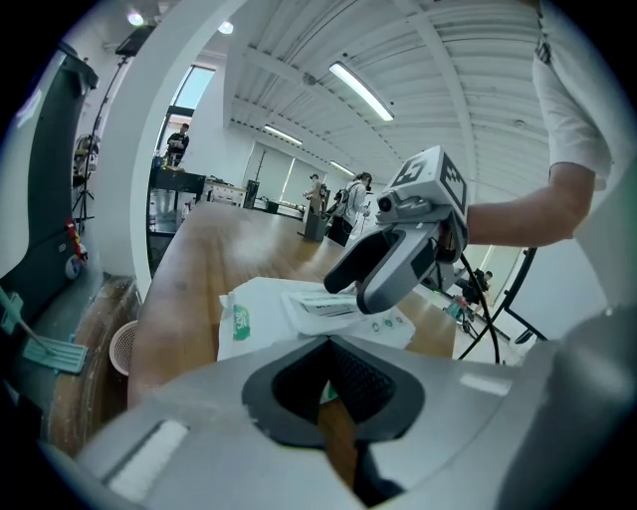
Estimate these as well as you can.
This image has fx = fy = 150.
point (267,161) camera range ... 4601 mm
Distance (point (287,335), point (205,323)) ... 91 mm
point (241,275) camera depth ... 214 mm
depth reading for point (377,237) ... 172 mm
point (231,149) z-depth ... 3984 mm
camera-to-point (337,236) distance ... 2062 mm
